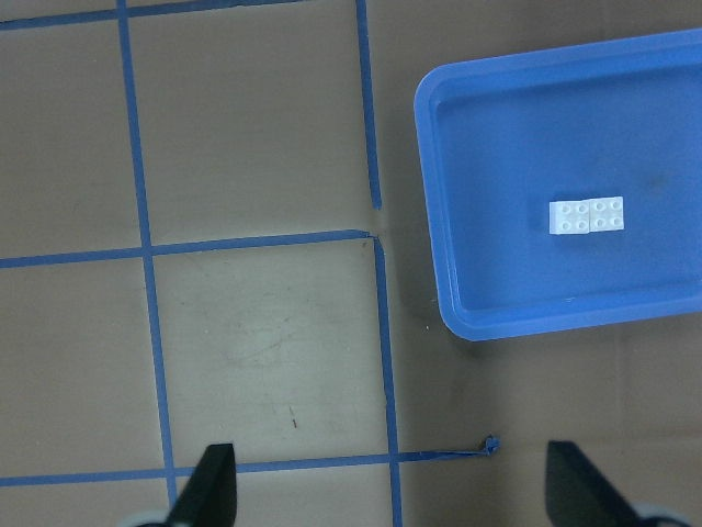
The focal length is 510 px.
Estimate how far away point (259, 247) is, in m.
0.53
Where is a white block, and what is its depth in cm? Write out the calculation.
Position in the image: (568, 216)
Opposite edges: (550, 217), (588, 217)
Span in pixels = 588 - 550 = 38 px
Actual span ≈ 3.6 cm
Distance = focal length * actual span / span in pixels = 510 * 3.6 / 38 = 48.3 cm
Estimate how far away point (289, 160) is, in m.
0.52
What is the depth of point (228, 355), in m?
0.54
